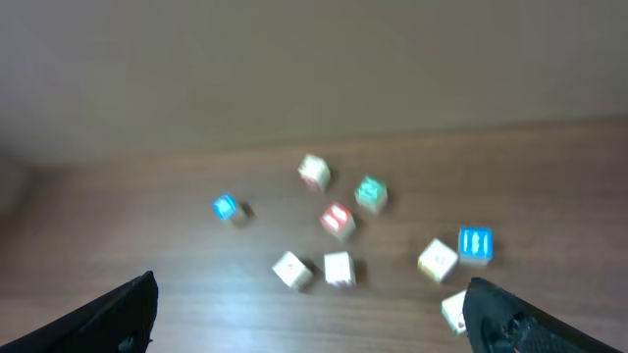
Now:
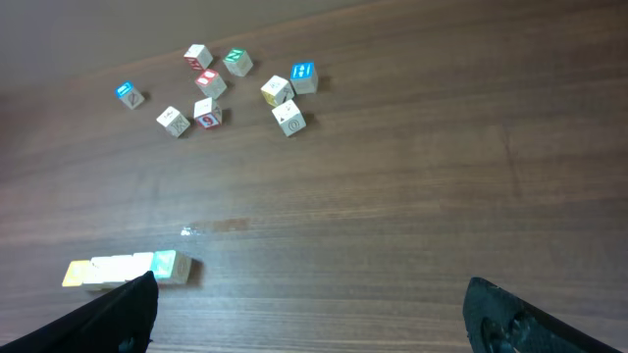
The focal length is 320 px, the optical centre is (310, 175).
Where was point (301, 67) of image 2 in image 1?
[474, 235]
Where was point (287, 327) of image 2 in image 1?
out of view
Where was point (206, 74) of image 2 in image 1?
[334, 210]
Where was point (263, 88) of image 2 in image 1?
[422, 259]
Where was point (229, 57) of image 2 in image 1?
[362, 189]
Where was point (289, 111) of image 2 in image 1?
hidden
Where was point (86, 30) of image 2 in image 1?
[181, 123]
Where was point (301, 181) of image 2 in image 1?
out of view
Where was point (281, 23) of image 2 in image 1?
[415, 136]
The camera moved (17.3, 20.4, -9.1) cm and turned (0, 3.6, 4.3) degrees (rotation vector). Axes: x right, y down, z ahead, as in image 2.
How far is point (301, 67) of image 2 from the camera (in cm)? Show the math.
Same point in image 1: (474, 235)
Lens distortion: small
Corrected for the turn = (474, 235) rotated by (0, -3.6, -4.3) degrees = (453, 222)
Parallax in y = 222 - 67 = 155 px
Pixels from centre = 222 - 175 = 47 px
Depth = (focal length * move down - pixels from centre * move ahead) / parallax = (320 * 20.4 - 47 * (-9.1)) / 155 = (6528 - (-427.7)) / 155 = 6955.7 / 155 = 44.9 cm
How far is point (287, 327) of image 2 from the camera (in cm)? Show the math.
Same point in image 1: out of view, so can't triangulate
Depth by eye: about 30.8 cm
